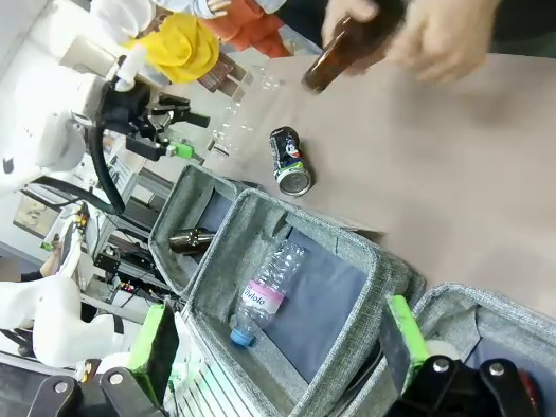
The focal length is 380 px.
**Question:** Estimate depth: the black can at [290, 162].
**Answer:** 63.3 cm, roughly.

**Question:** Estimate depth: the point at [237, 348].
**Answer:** 52.9 cm, roughly.

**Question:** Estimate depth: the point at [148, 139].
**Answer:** 57.9 cm, roughly.

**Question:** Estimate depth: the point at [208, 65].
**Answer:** 217.2 cm, roughly.

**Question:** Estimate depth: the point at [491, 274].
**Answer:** 35.4 cm, roughly.

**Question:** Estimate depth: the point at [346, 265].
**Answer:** 49.3 cm, roughly.

